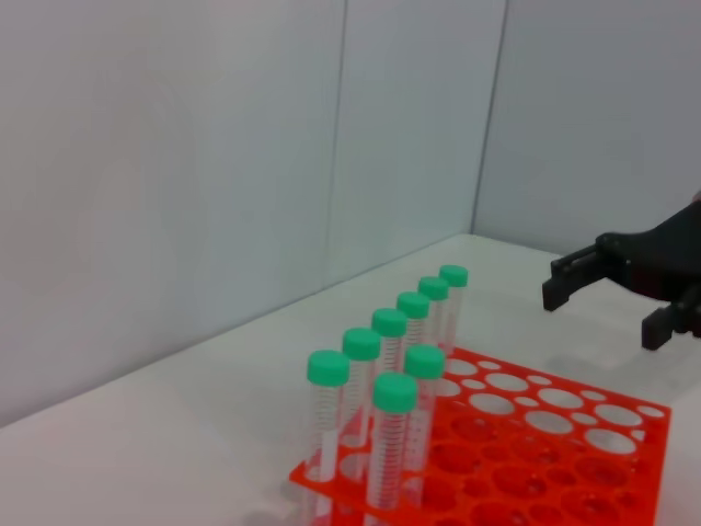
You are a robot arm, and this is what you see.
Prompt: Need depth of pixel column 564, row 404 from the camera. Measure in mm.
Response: Roughly 529 mm.

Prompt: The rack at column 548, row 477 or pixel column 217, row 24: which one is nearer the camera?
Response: The rack at column 548, row 477 sits closer.

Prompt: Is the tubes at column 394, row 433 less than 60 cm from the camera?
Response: Yes

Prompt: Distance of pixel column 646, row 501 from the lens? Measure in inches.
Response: Roughly 14 in.

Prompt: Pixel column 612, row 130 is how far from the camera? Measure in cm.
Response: Somewhere near 88 cm.

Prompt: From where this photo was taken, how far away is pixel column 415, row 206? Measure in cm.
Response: About 86 cm.

